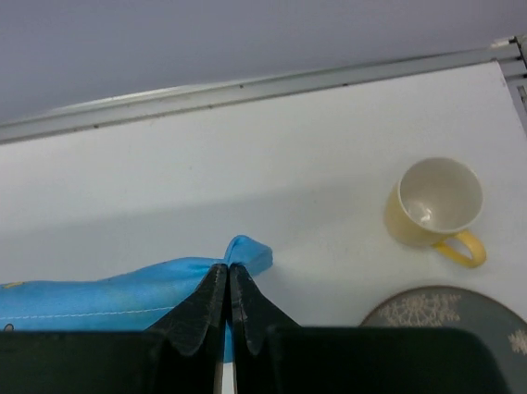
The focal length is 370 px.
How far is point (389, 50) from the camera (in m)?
0.504
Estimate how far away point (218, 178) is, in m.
0.505
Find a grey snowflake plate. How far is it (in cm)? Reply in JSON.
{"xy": [468, 310], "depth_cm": 40.0}
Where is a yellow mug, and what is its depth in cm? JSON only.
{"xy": [437, 199], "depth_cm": 41.7}
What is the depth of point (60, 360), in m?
0.032
